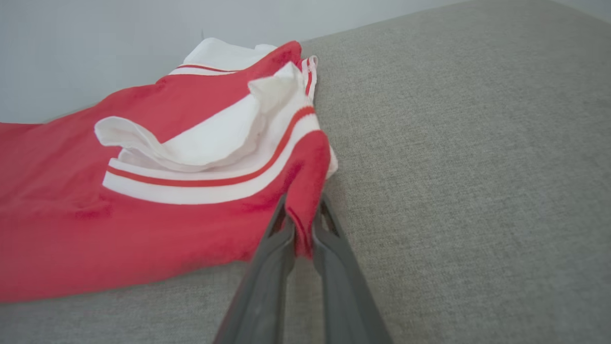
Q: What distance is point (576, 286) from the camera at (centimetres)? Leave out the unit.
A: 8.7
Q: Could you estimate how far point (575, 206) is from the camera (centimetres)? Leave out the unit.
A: 10.6
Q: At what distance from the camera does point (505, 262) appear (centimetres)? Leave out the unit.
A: 9.8
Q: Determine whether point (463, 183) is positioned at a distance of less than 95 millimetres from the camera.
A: No.
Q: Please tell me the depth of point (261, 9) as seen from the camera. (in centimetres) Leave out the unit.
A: 43.6
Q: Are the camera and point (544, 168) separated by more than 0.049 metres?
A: Yes.
